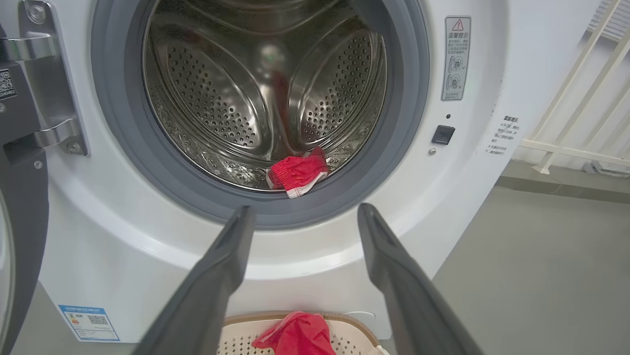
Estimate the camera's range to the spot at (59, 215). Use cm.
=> 28.5 cm
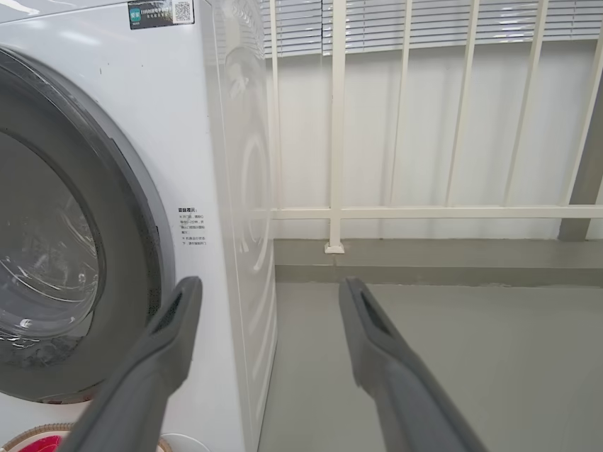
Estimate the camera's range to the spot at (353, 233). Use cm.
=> 156.0 cm
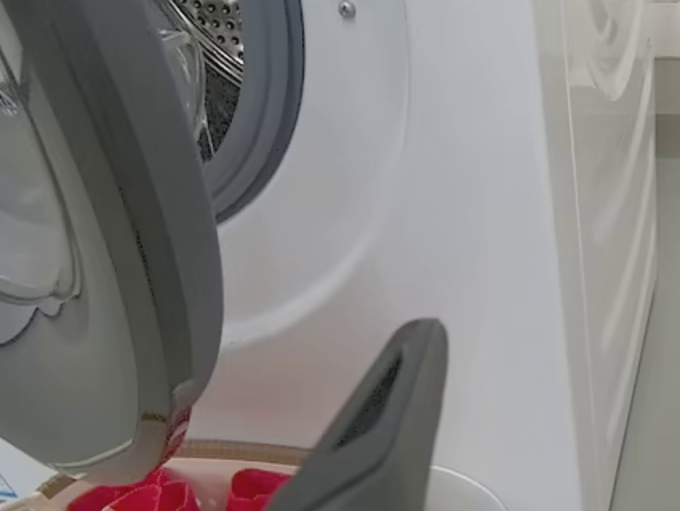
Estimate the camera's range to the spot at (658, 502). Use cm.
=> 63.9 cm
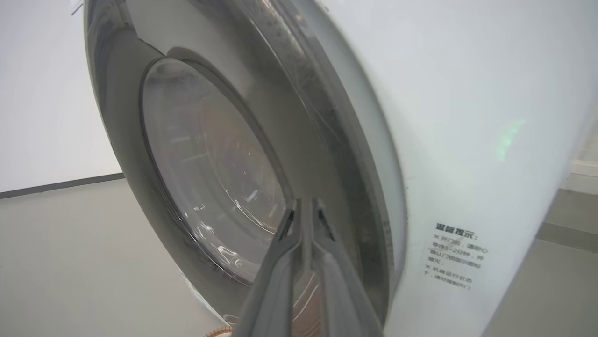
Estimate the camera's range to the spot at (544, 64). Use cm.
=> 9.3 cm
